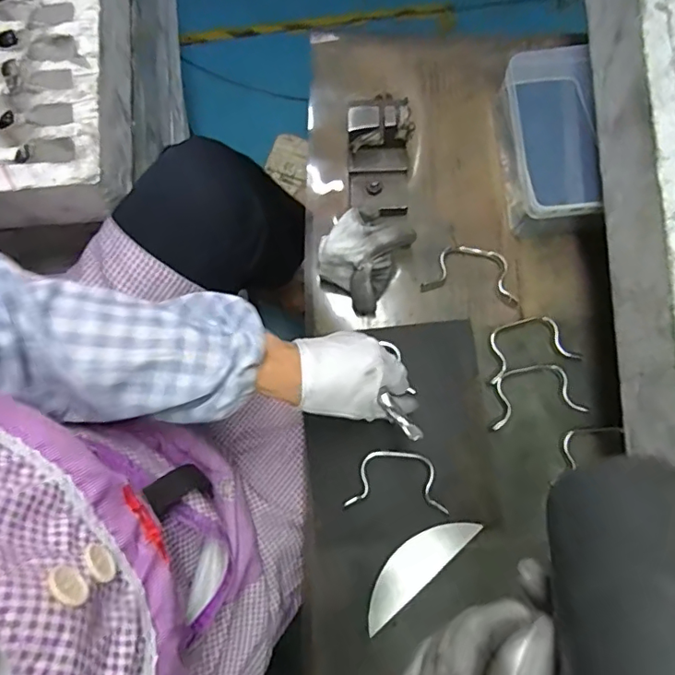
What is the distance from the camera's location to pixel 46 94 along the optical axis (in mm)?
459

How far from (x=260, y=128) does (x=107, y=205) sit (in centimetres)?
115.9

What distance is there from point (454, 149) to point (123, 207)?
366 mm

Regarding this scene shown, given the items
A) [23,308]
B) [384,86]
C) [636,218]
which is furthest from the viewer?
[384,86]

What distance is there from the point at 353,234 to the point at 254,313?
0.150 metres

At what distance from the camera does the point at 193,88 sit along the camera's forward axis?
4.874 feet

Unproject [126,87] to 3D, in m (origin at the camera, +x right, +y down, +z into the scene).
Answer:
(-0.216, -0.256, 0.531)

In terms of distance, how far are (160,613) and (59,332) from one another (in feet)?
0.661

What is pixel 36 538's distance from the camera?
24.8 cm

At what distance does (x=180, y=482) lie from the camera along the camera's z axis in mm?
450

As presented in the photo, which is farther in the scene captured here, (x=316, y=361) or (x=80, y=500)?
(x=316, y=361)

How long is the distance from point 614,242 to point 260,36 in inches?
55.37

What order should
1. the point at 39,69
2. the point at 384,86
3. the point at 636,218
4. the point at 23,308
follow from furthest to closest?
1. the point at 384,86
2. the point at 39,69
3. the point at 636,218
4. the point at 23,308

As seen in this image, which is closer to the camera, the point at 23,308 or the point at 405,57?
the point at 23,308

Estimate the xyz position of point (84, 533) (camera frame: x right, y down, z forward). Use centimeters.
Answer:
(-12.8, 9.9, 27.1)

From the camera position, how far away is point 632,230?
425 mm

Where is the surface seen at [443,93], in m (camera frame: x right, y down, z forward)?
(0.126, -0.290, 0.614)

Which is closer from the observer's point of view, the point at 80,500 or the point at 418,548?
the point at 80,500

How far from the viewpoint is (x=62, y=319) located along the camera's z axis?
0.377m

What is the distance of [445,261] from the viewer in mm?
561

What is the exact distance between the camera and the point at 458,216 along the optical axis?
580 mm

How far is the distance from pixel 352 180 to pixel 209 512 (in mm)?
364

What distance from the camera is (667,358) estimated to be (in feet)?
1.252
